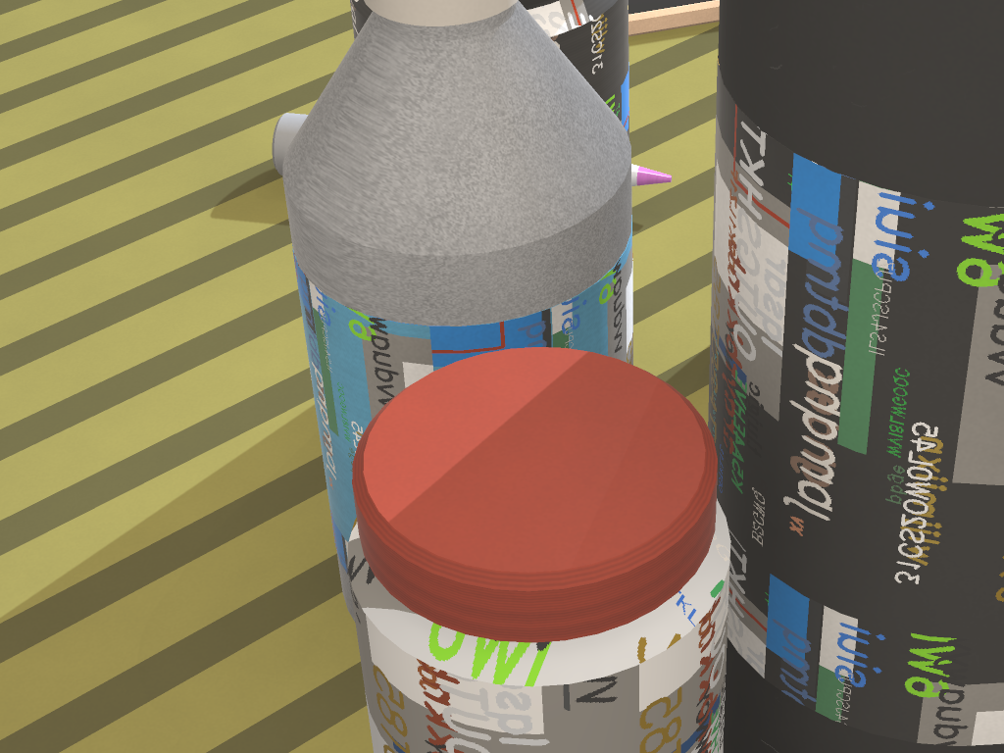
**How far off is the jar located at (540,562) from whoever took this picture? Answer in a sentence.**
The range from the camera to the jar located at (540,562) is 28 centimetres.

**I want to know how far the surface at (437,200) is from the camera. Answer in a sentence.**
From the lens, the surface at (437,200) is about 34 centimetres away.

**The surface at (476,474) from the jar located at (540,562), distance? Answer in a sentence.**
The surface at (476,474) and the jar located at (540,562) sit about 2 centimetres from each other.

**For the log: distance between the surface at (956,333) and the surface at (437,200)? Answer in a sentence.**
The straight-line distance between the surface at (956,333) and the surface at (437,200) is 10 centimetres.

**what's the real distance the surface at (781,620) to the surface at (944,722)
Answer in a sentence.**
The real-world distance between the surface at (781,620) and the surface at (944,722) is approximately 3 centimetres.

